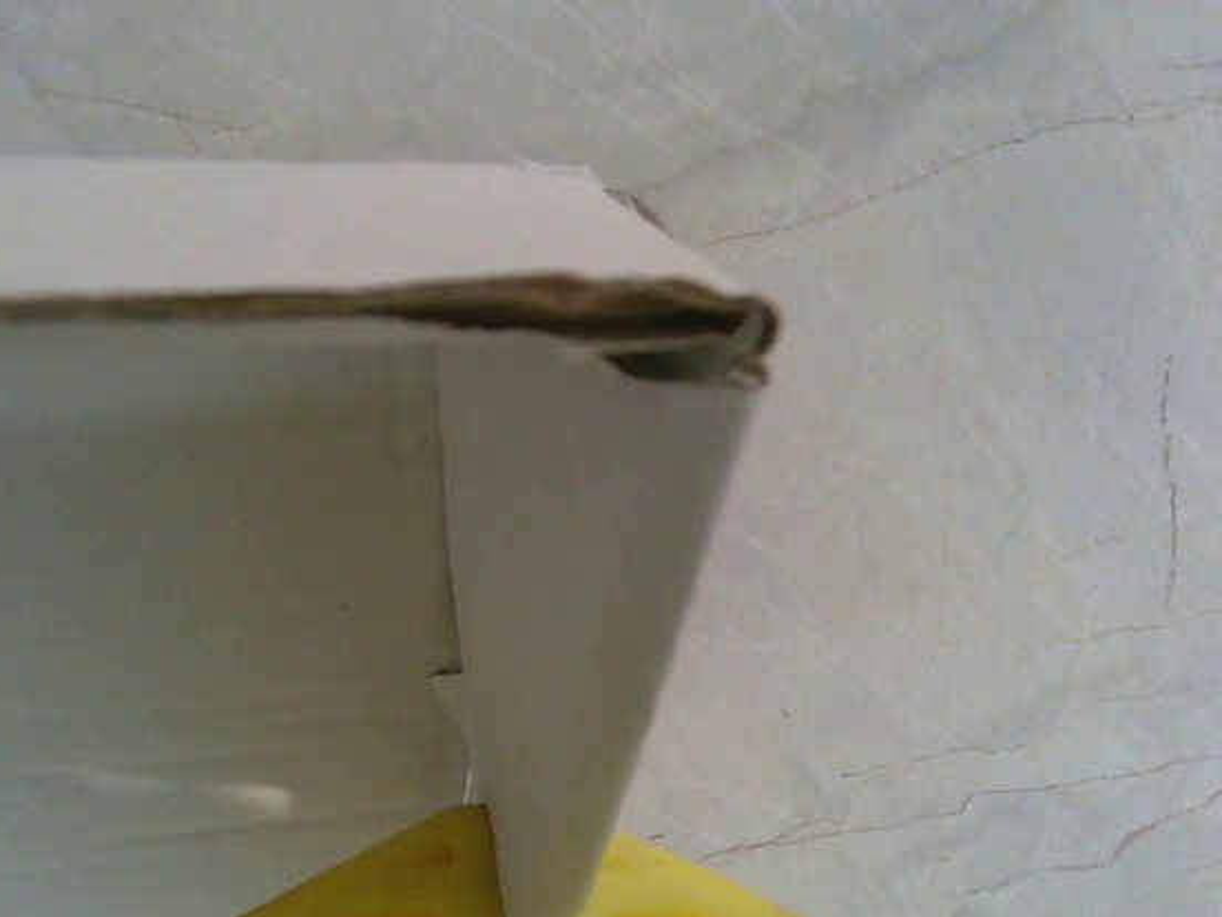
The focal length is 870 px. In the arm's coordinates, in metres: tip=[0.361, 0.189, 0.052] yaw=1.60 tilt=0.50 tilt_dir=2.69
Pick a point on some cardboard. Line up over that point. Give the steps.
Cardboard: at (200, 455)
Where the gripper would land: (455, 767)
Gap right in the picture ~ -0.035 m
Gap up in the picture ~ 0.047 m
Picture right, in the arm's axes = (cos(yaw), sin(yaw)) = (cos(1.60), sin(1.60)) = (-0.029, 1.000)
Picture up, in the arm's axes = (-sin(yaw), cos(yaw)) = (-1.000, -0.029)
Move = gap right * picture right + gap up * picture up = -0.035 * (-0.029, 1.000) + 0.047 * (-1.000, -0.029) = (-0.046, -0.036) m
New position = tip + move = (0.361, 0.189) + (-0.046, -0.036) = (0.315, 0.153) m
Length of the move = sqrt((-0.046)**2 + (-0.036)**2) = 0.058 m
Lined up to begin with (within 0.02 m)? 0.058 >= 0.02, so no
